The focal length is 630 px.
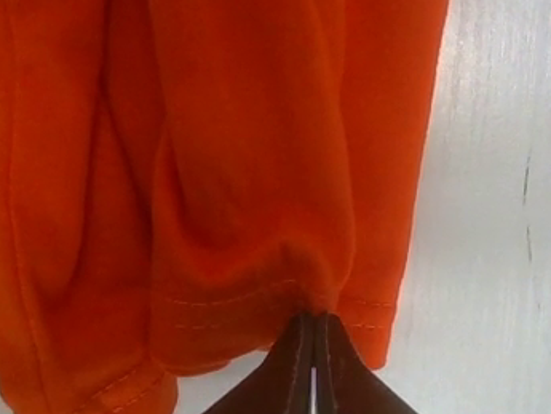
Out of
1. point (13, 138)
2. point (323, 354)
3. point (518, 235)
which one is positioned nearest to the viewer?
point (323, 354)

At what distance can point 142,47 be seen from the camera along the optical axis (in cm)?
14.3

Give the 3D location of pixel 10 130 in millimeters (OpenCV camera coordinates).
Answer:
(-56, -16, 139)

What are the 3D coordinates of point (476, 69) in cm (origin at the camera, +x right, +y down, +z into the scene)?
(5.0, -3.4, 15.3)

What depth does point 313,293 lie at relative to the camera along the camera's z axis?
0.14m

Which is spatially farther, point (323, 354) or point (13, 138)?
point (13, 138)

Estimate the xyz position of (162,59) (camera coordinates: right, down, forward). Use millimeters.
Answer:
(-24, -31, 137)

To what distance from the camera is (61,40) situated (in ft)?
0.45

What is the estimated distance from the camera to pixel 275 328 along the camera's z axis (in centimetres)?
14.5

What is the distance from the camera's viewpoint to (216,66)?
0.14 meters

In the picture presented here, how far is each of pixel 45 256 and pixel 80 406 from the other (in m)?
0.04

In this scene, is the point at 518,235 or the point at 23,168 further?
the point at 518,235

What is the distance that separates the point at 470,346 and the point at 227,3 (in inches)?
4.37

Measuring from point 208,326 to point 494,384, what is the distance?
0.09 meters

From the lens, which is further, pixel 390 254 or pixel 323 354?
pixel 390 254

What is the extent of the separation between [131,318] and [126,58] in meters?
0.06

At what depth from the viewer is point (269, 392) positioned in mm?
92

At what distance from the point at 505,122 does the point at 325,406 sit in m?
0.10

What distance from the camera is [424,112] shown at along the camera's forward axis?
14.9cm

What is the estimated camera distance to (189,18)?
135 mm

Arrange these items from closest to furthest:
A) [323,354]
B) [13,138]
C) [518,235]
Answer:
[323,354] → [13,138] → [518,235]

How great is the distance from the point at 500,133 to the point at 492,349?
0.06 metres

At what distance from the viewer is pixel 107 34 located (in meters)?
0.14
